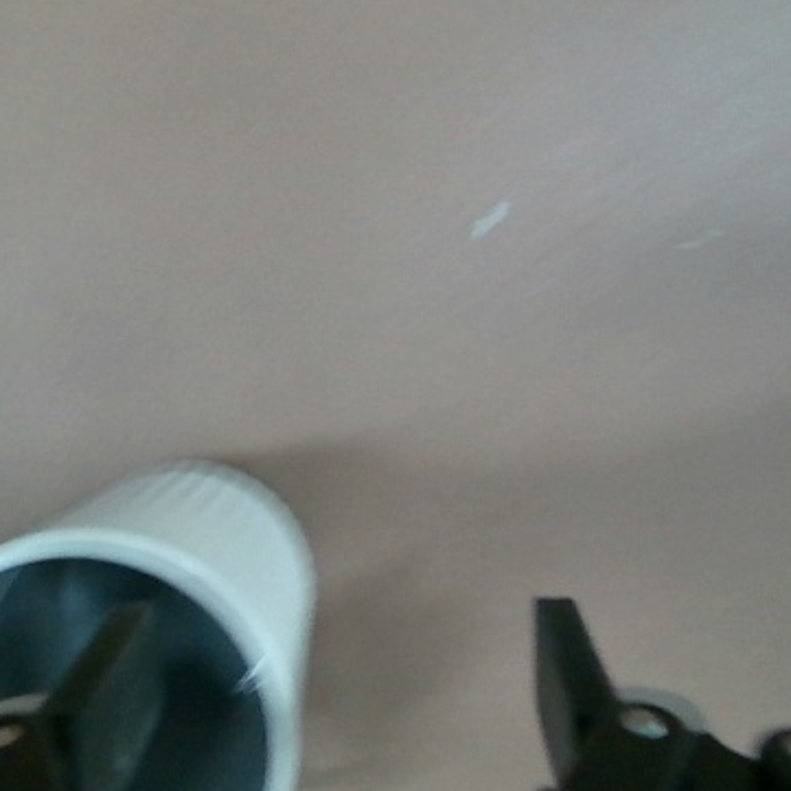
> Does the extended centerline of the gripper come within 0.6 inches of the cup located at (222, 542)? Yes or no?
no
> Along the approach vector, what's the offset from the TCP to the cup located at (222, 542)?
approximately 36 millimeters
